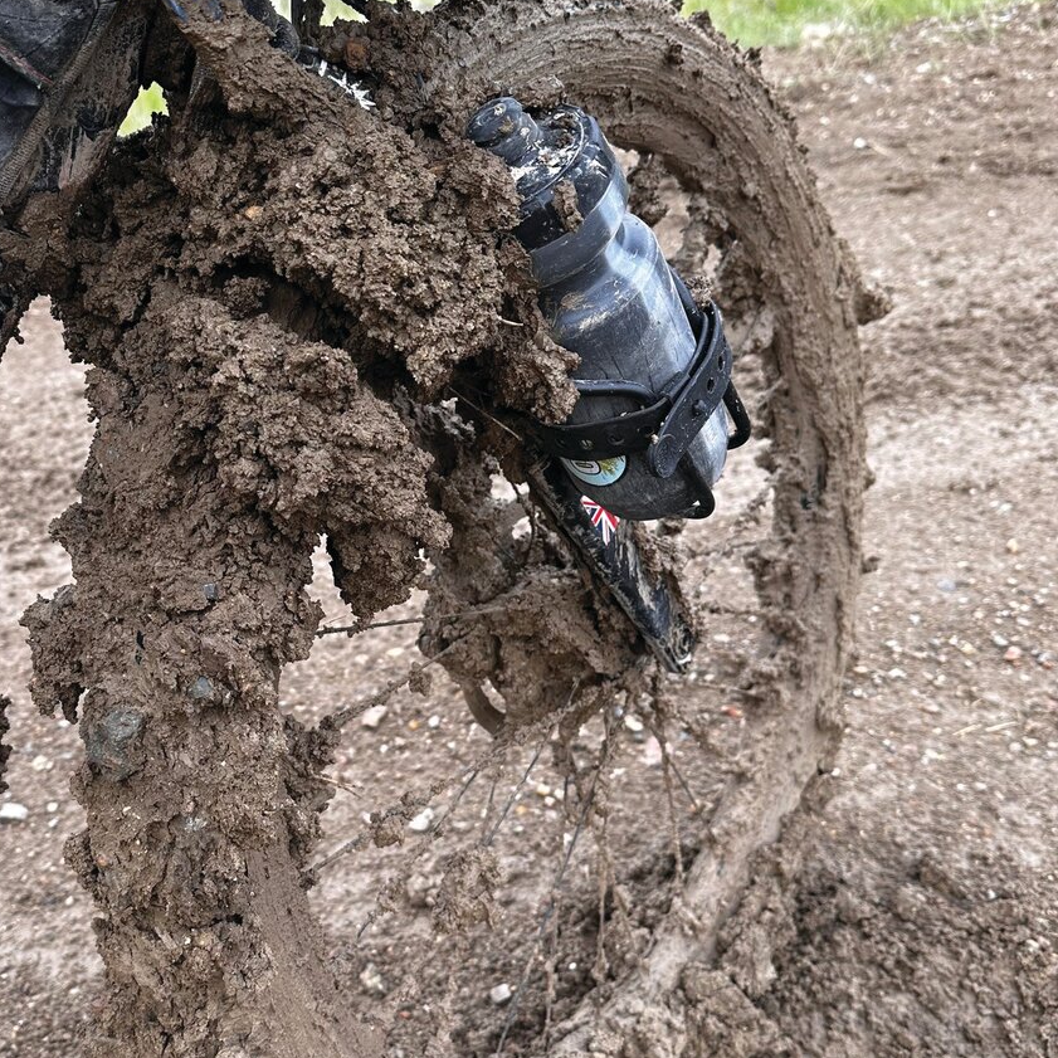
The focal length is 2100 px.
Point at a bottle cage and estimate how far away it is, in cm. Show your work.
Location: (661, 410)
Opposite edges: (570, 462), (731, 360)
Span in the image = sqrt((731 - 570)^2 + (462 - 360)^2) = 191 px
True span: about 10.3 cm
Depth = focal length * true span / span in the image = 2100 * 10.3 / 191 = 113.2 cm
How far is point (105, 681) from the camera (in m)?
1.005
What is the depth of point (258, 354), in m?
0.996
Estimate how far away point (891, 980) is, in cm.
143.9
